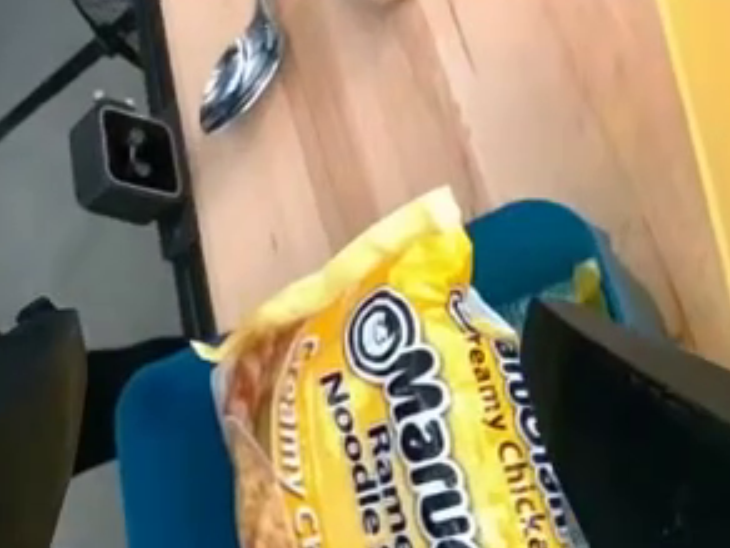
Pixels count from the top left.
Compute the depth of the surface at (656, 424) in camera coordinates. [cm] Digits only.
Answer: 8.5
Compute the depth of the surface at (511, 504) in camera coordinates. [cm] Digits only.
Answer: 18.3
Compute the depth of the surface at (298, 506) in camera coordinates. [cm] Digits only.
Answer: 22.1
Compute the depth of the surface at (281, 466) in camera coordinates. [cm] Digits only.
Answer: 22.6
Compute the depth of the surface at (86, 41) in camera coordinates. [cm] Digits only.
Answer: 191.0
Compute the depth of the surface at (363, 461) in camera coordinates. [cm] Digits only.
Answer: 20.3
